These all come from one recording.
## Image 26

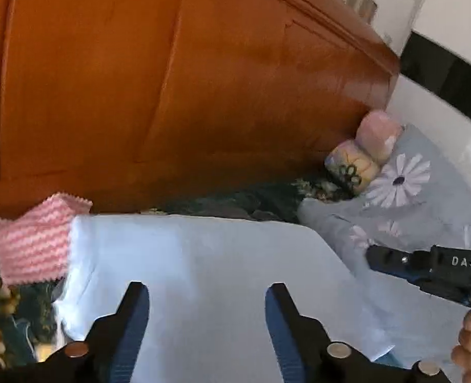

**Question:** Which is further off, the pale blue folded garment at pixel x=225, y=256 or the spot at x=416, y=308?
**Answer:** spot at x=416, y=308

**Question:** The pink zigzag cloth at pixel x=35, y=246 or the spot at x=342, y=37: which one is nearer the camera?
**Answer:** pink zigzag cloth at pixel x=35, y=246

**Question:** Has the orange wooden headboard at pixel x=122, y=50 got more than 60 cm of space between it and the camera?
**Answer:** No

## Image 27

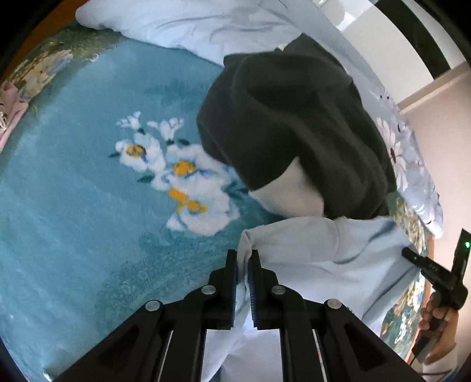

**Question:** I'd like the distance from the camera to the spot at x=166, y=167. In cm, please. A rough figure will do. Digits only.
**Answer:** 19

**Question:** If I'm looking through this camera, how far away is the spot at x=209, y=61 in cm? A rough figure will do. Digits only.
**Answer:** 25

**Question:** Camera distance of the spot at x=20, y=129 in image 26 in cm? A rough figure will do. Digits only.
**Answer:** 37

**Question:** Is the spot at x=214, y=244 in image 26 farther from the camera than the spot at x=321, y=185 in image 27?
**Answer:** Yes

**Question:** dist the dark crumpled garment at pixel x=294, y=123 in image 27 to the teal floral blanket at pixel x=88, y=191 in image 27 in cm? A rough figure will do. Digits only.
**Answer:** 23

